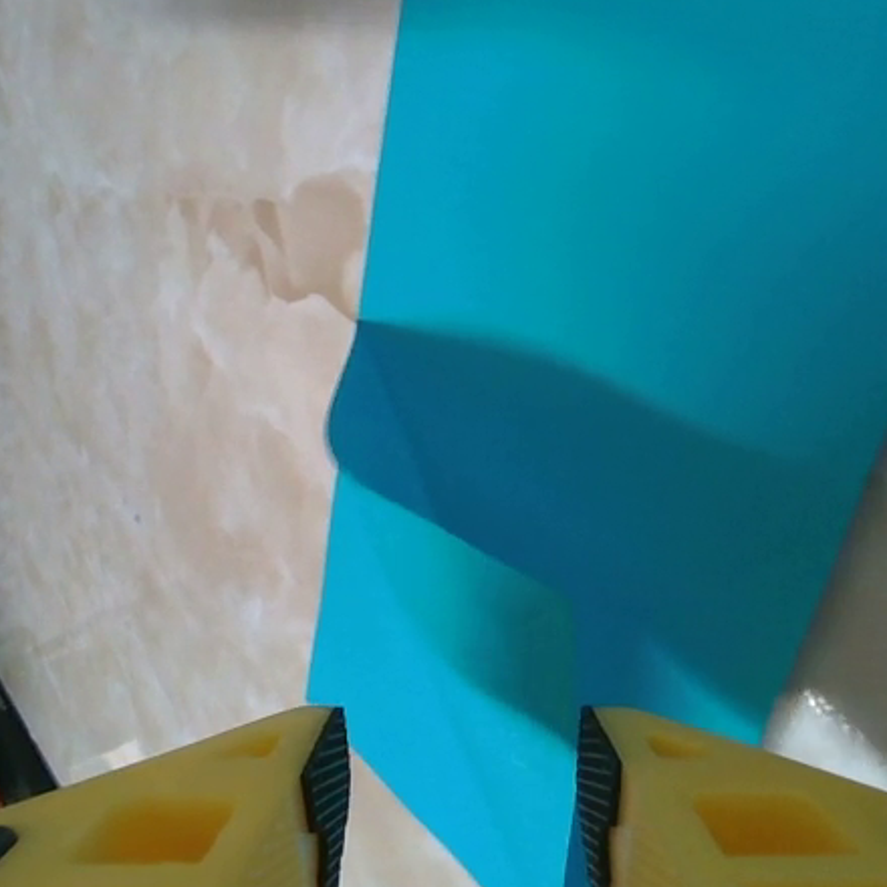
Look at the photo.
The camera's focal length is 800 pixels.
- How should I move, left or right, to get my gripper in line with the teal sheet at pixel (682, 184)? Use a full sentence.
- In the photo, the teal sheet at pixel (682, 184) is found to the right of the gripper.
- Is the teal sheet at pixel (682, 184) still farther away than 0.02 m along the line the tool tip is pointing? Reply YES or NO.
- YES.
